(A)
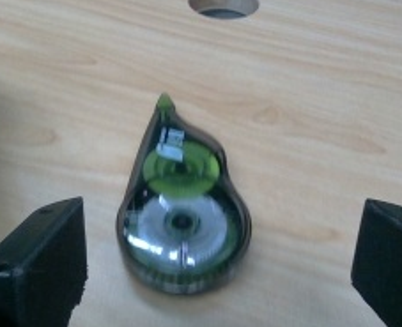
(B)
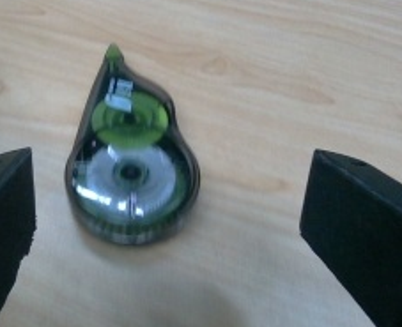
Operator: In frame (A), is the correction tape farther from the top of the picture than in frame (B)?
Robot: Yes.
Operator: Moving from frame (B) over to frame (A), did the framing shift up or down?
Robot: Up.
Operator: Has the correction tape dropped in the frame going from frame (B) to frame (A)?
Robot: Yes.
